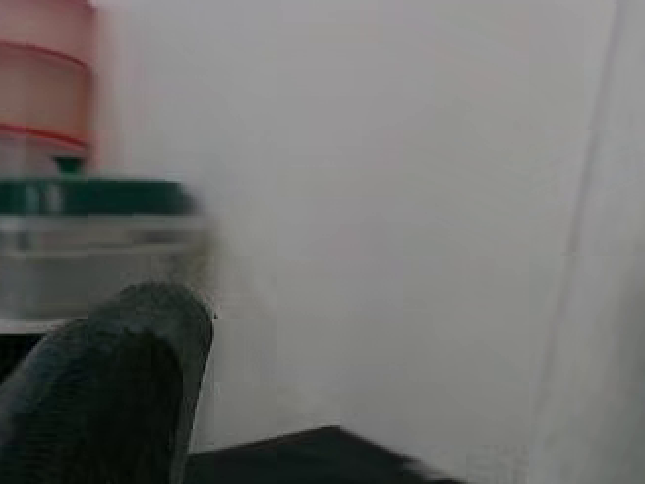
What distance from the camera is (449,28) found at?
2.786 feet

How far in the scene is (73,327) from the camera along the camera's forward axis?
84 mm

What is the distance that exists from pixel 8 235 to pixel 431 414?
0.556 meters

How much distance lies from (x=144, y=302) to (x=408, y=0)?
2.788 feet

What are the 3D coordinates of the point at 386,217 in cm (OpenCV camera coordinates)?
(7.3, -2.7, 90.3)

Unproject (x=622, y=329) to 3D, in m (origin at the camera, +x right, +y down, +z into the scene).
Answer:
(0.038, 0.011, 0.098)

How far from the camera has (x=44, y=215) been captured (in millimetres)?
1051

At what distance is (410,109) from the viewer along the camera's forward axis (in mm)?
882

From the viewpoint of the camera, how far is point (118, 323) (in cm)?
8.3

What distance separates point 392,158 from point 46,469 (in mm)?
847

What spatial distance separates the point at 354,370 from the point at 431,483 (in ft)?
0.575

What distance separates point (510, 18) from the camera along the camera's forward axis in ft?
2.633

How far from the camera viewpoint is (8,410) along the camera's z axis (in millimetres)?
71

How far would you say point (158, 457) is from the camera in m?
0.081

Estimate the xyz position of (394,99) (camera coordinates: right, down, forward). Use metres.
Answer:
(0.081, -0.159, 0.897)

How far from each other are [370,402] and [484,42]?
1.372 ft

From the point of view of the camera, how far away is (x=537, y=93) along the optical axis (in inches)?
30.70
